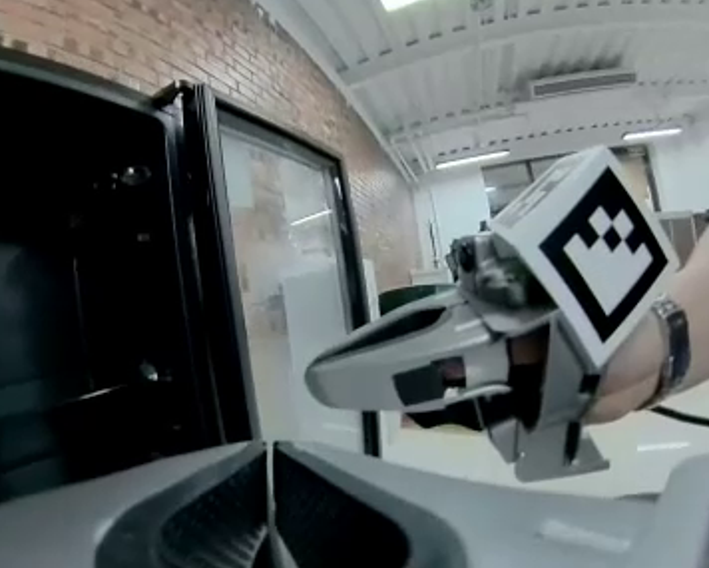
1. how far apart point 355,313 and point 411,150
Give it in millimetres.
4067mm
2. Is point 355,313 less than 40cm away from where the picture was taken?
no
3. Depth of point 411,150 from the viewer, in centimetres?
413.8cm
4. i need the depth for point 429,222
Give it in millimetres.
4500mm
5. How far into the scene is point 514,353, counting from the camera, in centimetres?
14.1cm
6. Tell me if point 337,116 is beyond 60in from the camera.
yes
